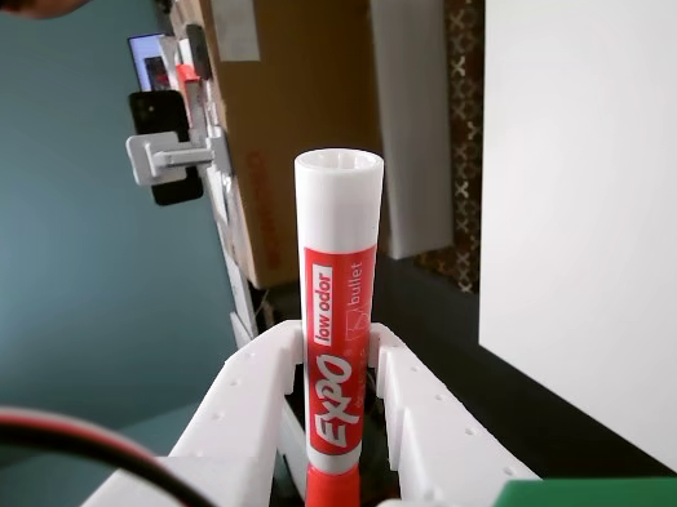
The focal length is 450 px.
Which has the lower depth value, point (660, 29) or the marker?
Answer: The marker.
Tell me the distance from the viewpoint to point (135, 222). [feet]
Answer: Approx. 10.0 ft.
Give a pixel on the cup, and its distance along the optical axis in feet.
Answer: I can't see the cup here.
